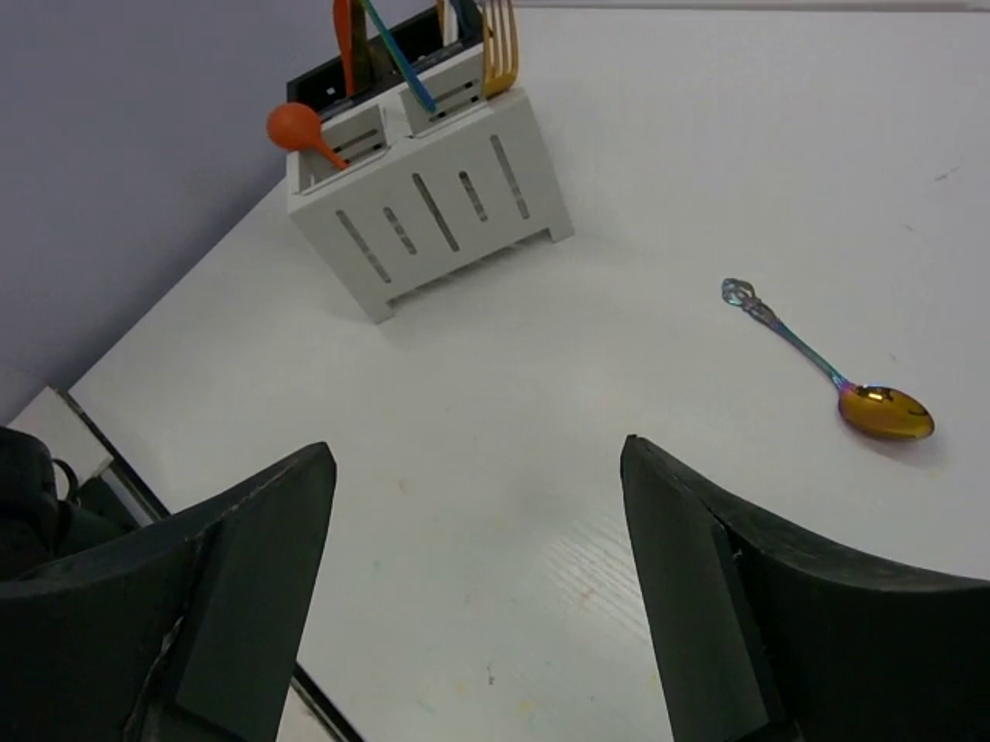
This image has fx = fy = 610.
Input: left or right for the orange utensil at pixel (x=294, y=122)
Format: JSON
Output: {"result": "left"}
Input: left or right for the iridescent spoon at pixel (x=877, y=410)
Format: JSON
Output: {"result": "right"}
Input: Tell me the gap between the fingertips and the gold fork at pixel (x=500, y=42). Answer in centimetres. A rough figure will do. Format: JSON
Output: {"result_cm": 33}
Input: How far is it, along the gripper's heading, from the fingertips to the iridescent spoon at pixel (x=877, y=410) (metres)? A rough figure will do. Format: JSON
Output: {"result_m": 0.11}
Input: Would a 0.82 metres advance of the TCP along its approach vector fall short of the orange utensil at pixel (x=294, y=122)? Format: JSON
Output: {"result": false}
